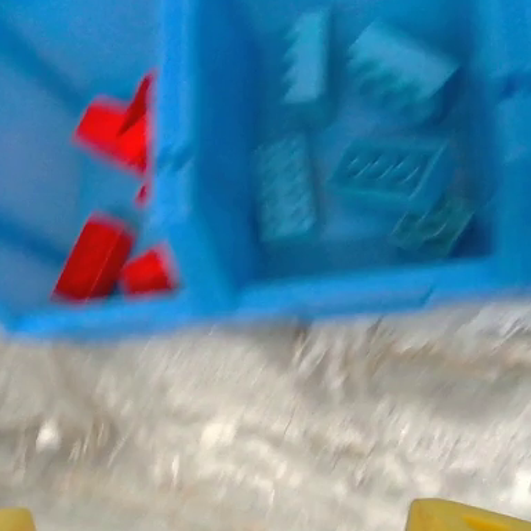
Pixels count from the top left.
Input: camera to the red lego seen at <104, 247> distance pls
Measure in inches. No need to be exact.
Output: 15in
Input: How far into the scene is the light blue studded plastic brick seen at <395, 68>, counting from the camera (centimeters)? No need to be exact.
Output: 31cm
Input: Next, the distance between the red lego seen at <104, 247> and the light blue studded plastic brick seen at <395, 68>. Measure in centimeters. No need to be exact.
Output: 21cm
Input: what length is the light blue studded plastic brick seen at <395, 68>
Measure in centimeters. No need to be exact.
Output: 7cm
